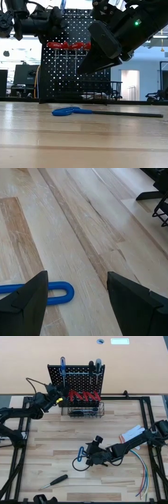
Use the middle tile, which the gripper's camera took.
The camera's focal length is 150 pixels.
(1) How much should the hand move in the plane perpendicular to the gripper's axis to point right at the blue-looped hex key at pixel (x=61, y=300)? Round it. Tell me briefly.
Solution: That's 1 cm left and 6 cm down.
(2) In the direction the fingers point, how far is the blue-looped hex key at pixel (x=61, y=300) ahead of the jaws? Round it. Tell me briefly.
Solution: Approx. 5 cm.
